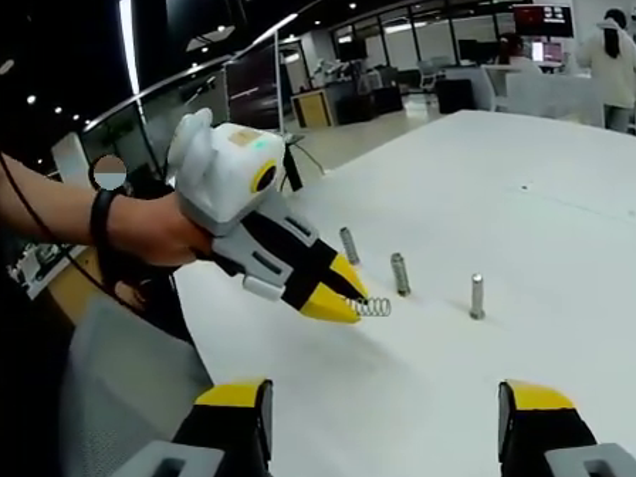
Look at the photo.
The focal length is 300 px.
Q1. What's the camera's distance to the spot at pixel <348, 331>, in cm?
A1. Roughly 33.2 centimeters.

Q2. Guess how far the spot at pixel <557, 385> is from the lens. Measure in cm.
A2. Roughly 17.9 centimeters.

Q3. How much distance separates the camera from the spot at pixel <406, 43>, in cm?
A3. Roughly 474.2 centimeters from the viewpoint.

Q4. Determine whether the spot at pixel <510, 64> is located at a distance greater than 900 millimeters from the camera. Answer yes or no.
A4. yes

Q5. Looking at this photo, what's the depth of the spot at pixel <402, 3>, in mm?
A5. Its depth is about 4341 millimeters.

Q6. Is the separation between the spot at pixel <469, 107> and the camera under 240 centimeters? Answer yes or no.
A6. no

